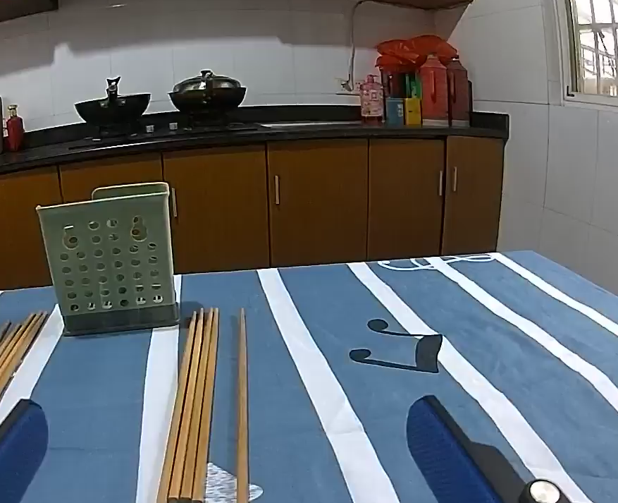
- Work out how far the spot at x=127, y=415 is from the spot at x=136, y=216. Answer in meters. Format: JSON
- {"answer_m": 0.190}
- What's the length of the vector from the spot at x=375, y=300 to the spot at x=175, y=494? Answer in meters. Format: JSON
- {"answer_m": 0.345}
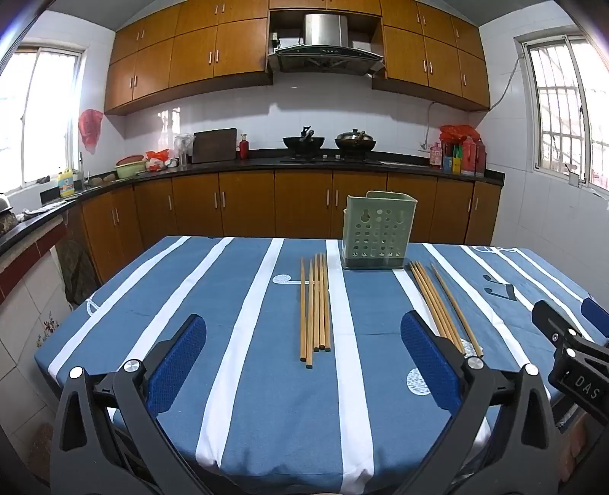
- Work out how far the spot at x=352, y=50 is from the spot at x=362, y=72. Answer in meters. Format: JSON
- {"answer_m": 0.426}
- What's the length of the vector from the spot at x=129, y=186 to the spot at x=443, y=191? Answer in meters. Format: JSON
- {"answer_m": 2.372}
